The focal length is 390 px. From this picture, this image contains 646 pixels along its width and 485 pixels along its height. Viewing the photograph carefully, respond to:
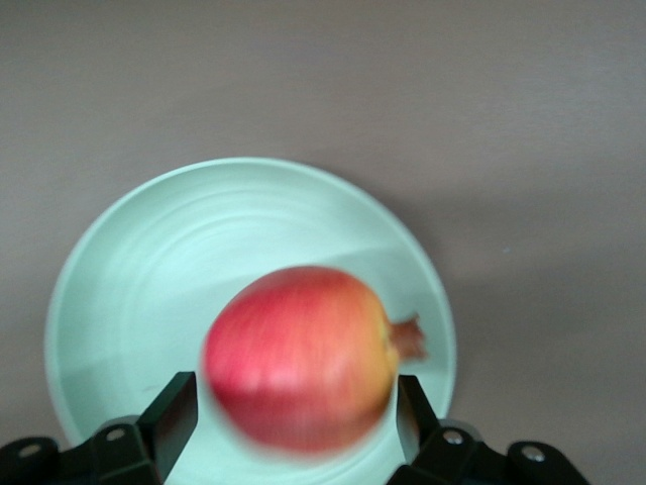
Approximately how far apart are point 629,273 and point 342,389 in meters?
0.21

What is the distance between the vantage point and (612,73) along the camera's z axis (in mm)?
222

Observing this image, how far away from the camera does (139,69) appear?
0.745 ft

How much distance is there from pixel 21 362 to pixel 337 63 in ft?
0.90

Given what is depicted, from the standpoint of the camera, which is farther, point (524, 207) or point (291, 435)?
point (524, 207)

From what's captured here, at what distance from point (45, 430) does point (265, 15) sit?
0.30 meters

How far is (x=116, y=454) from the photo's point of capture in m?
0.10

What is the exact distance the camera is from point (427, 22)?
221 mm

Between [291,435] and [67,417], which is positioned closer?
[291,435]

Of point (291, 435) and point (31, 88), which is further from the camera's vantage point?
point (31, 88)

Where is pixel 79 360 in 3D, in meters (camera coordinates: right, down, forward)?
(-0.145, 0.068, 0.228)

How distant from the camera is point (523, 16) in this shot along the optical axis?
21.9 centimetres

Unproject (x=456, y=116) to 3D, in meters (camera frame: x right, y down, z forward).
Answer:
(0.076, -0.074, 0.226)

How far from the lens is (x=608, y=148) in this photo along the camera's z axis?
0.743ft

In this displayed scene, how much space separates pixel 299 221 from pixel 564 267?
6.41 inches

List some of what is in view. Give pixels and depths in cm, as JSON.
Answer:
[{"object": "plate", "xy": [142, 274], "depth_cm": 23.1}, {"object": "pomegranate", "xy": [304, 354], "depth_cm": 12.9}]

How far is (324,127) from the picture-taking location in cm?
22.9

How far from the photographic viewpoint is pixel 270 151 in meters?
0.23
